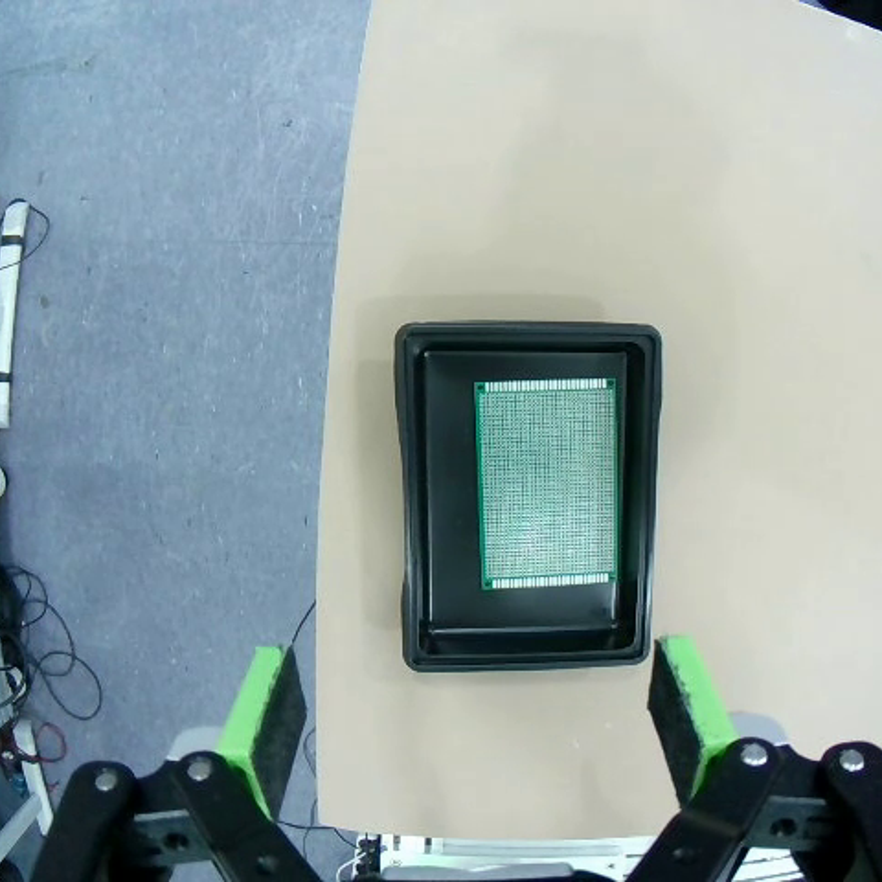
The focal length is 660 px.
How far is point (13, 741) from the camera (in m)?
1.283
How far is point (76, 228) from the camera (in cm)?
115.6
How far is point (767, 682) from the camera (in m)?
0.400
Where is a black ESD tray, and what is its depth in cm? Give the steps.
Pixel: (462, 625)
Edges: (528, 324), (528, 667)
Size in the image = 667 − 324 = 343 px
Physical size ≈ 18.7 cm
Depth = focal length × physical size / size in the image = 660 × 18.7 / 343 = 36.0 cm
